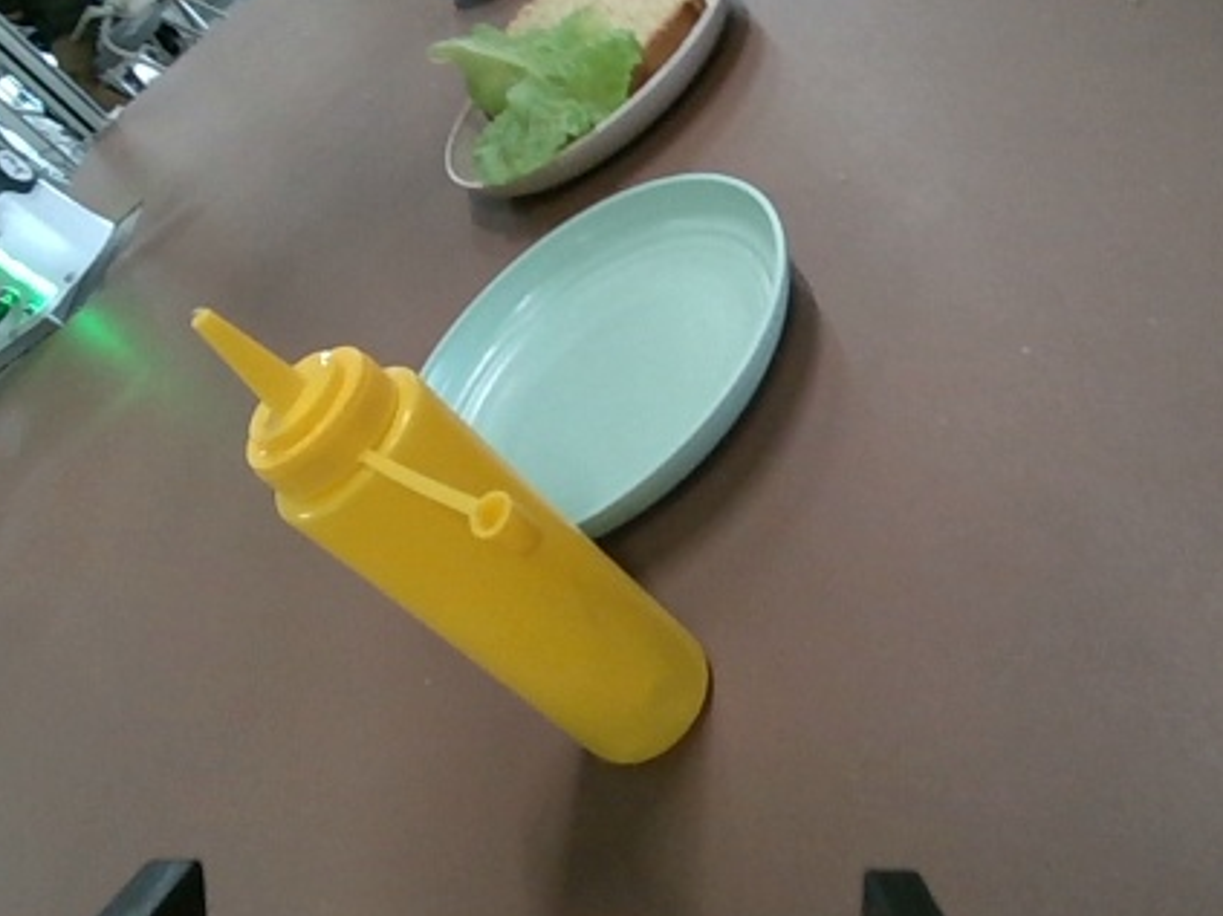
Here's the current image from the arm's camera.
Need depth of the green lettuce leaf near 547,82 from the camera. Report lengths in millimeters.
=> 607
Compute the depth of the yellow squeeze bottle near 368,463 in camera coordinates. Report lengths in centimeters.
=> 25.7
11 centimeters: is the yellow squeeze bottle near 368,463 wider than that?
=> nope
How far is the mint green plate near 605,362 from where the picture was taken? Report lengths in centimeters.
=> 47.3
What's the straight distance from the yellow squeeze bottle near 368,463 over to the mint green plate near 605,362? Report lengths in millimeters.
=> 227
